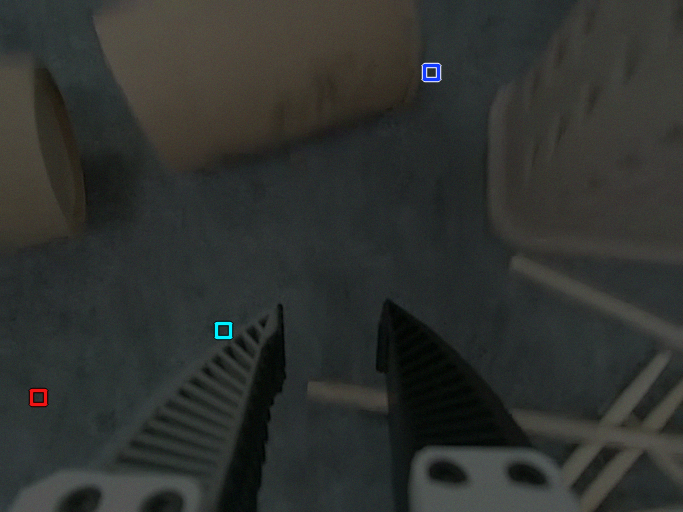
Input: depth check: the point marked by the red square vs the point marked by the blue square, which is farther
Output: point marked by the blue square
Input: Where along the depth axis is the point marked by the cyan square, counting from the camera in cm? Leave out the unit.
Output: 17.6
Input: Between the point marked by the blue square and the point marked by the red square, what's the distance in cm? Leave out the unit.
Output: 19.4
